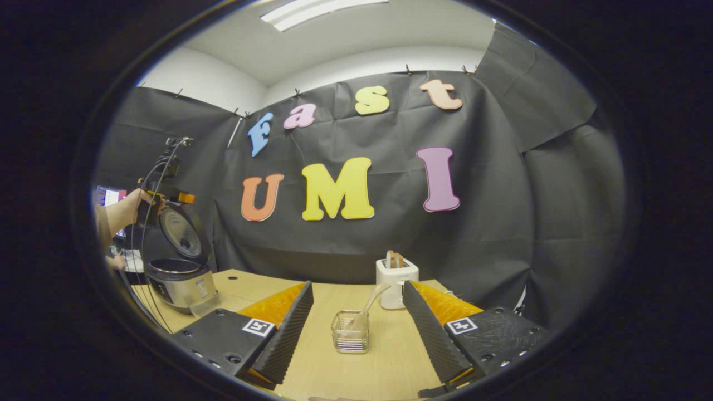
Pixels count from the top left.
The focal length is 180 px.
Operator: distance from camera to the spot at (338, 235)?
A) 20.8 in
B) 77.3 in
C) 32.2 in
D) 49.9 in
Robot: C
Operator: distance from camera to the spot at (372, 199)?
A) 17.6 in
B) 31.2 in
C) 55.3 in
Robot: B
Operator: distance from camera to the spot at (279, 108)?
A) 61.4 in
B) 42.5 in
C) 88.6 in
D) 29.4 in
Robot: B
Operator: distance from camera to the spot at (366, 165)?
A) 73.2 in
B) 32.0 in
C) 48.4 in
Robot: B
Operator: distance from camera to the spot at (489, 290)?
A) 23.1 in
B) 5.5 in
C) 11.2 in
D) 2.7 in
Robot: A
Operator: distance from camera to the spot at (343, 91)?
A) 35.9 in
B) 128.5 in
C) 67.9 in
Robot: A
